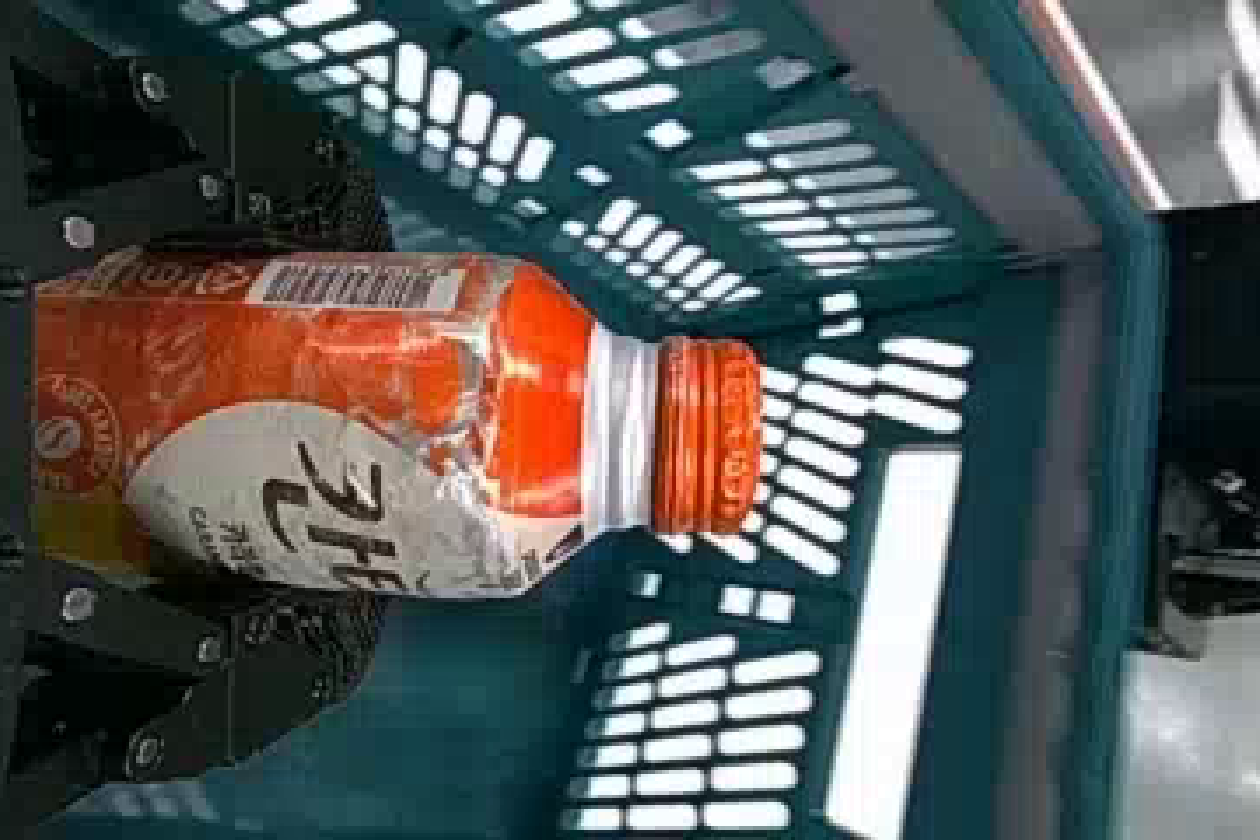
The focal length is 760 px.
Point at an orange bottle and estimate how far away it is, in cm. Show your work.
Location: (341, 421)
Opposite edges: (393, 589), (399, 256)
Span in the image = sqrt((399 - 393)^2 + (589 - 256)^2) = 333 px
Actual span ≈ 6.2 cm
Depth = focal length * actual span / span in the image = 760 * 6.2 / 333 = 14.2 cm
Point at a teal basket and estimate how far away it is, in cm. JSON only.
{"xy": [834, 673], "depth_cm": 28.7}
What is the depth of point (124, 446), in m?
0.140
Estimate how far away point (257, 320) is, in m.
0.138
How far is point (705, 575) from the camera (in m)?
0.357
